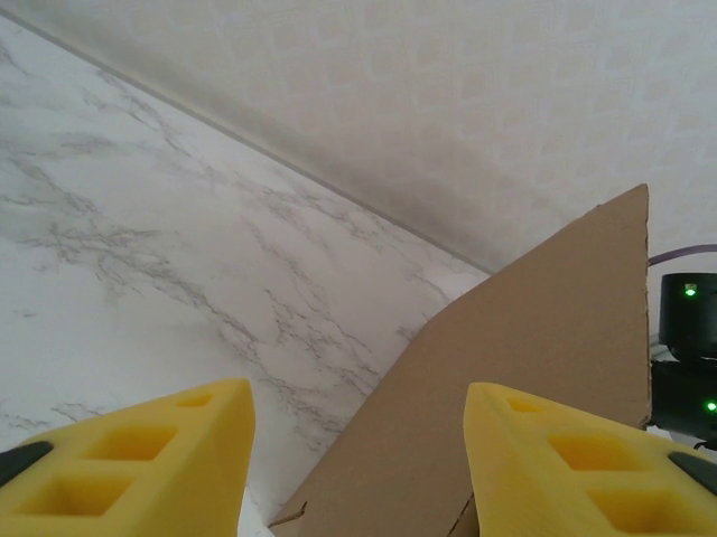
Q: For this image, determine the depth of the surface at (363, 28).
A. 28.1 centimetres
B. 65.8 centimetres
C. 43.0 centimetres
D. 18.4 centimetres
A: C.
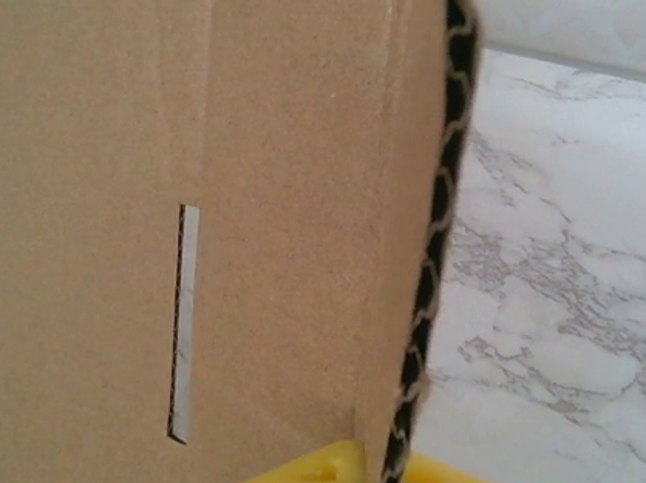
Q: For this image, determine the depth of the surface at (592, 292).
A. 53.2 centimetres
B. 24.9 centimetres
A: B.
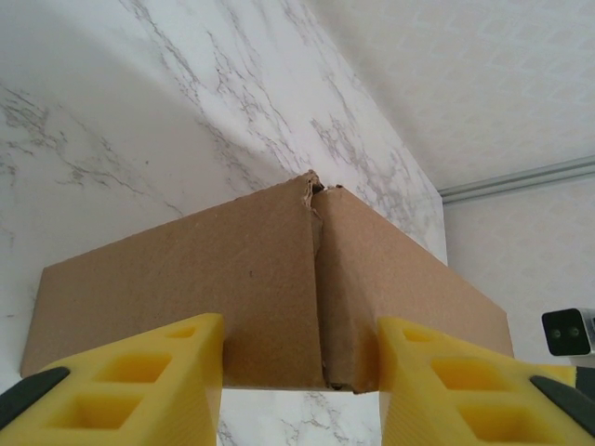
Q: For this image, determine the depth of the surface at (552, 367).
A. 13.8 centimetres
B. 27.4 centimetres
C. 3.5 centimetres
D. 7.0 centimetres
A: B.
